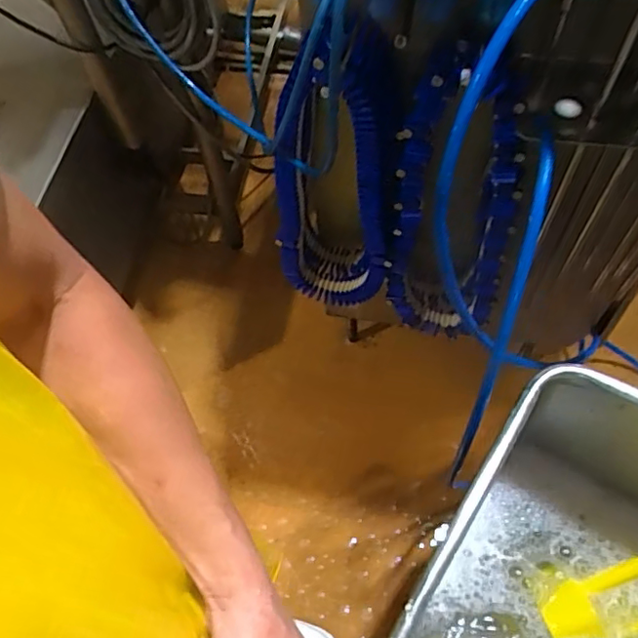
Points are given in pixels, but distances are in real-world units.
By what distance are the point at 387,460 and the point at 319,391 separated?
0.230m

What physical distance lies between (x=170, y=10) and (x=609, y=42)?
28.99 inches

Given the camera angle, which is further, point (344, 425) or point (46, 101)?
point (344, 425)

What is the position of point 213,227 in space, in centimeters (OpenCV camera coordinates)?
(-29.7, -25.6, 162.6)

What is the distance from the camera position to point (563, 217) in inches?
31.01

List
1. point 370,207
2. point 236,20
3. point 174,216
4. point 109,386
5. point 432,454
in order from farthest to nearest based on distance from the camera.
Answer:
point 236,20 → point 174,216 → point 432,454 → point 370,207 → point 109,386

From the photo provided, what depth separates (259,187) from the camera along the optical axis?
5.842 ft

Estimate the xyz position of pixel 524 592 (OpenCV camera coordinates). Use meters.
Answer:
(0.301, 0.401, 0.838)

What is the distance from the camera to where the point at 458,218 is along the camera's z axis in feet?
3.128

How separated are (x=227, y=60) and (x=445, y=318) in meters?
1.511

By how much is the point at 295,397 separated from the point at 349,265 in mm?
497

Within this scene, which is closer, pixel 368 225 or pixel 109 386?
pixel 109 386

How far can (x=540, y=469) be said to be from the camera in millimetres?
916

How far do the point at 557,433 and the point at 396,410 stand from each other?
499 mm

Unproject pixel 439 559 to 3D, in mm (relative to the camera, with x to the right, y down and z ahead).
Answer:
(128, 255, 608)

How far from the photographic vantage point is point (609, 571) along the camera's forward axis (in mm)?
844

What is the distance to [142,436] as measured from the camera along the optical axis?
376 mm

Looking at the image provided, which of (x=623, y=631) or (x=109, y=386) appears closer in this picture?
(x=109, y=386)

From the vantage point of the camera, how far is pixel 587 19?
57.6cm

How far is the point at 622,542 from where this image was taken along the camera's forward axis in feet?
2.810

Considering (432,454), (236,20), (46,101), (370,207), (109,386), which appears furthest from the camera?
(236,20)

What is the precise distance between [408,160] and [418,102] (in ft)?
0.236

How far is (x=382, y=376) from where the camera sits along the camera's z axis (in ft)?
4.611
